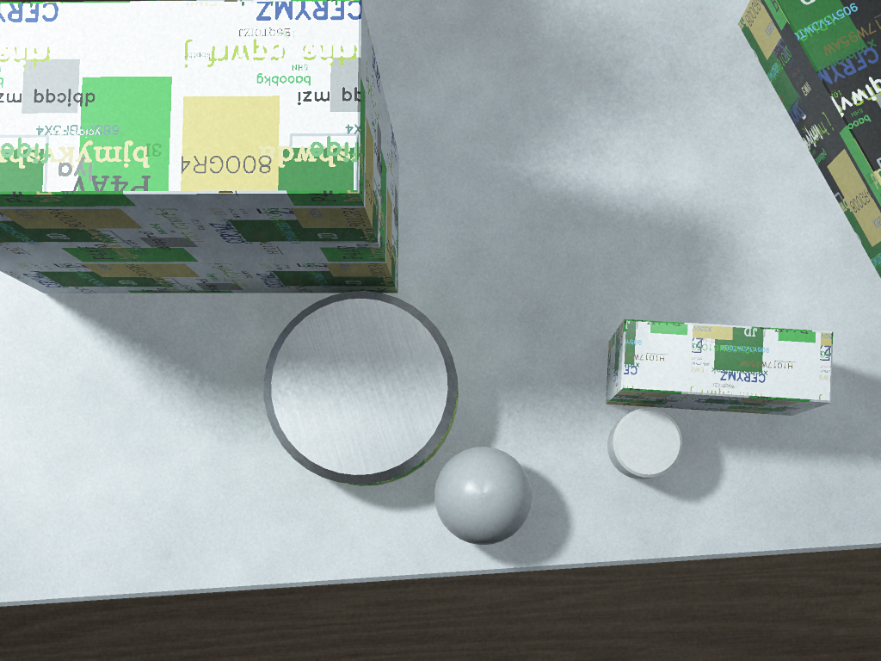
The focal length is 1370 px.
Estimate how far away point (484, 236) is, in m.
0.64
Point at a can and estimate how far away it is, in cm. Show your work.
Position in the image: (360, 388)
Edge pixels: (263, 388), (458, 388)
Size in pixels = 458 - 263 = 195 px
Actual size ≈ 8.5 cm
Distance from the camera = focal length × actual size / size in pixels = 1370 × 8.5 / 195 = 59.7 cm
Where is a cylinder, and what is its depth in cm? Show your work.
Position in the image: (644, 443)
Edge pixels: (619, 470), (670, 418)
Size in pixels = √((670 - 619)² + (470 - 418)²) = 73 px
Actual size ≈ 3.2 cm
Distance from the camera = focal length × actual size / size in pixels = 1370 × 3.2 / 73 = 60.1 cm
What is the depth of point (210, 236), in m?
0.51
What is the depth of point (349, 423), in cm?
59.5
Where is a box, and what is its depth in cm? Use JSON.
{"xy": [719, 367], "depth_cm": 55.6}
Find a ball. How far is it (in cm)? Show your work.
Position in the image: (483, 496)
Edge pixels: (434, 495), (531, 495)
Size in pixels = 531 - 434 = 97 px
Actual size ≈ 4.1 cm
Distance from the camera = focal length × actual size / size in pixels = 1370 × 4.1 / 97 = 57.9 cm
